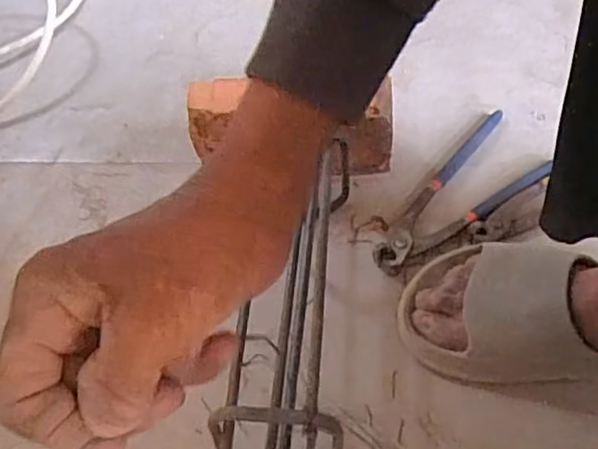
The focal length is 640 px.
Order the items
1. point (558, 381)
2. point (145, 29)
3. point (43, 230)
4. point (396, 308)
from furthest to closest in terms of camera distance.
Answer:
1. point (145, 29)
2. point (43, 230)
3. point (396, 308)
4. point (558, 381)

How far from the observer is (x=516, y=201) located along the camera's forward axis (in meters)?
0.60

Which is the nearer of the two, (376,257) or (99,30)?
(376,257)

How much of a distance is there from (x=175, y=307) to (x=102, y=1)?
2.256 ft

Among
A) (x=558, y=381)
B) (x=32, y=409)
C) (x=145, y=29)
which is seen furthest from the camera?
(x=145, y=29)

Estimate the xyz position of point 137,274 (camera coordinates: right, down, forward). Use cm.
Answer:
(-5.8, 1.8, 23.5)

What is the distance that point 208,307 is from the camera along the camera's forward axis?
0.779 ft

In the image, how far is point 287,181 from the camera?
25.1cm

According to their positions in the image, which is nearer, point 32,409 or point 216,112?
point 32,409

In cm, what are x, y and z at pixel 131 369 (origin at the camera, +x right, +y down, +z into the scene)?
(-5.9, 5.1, 23.4)

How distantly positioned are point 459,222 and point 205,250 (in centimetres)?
40.3

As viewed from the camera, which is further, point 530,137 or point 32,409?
point 530,137

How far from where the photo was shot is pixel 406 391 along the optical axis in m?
0.54

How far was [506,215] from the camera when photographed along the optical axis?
591mm

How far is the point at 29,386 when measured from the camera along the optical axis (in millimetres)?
241

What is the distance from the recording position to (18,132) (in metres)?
0.72

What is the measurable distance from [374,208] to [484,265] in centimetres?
13.2

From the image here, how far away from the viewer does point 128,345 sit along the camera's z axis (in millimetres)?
231

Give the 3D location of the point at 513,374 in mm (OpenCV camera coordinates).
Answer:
(174, 121, 514)

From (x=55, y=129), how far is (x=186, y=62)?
0.16 m

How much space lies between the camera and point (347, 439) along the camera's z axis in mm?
518

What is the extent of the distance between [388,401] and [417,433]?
0.110 ft

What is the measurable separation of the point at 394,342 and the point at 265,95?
14.22 inches
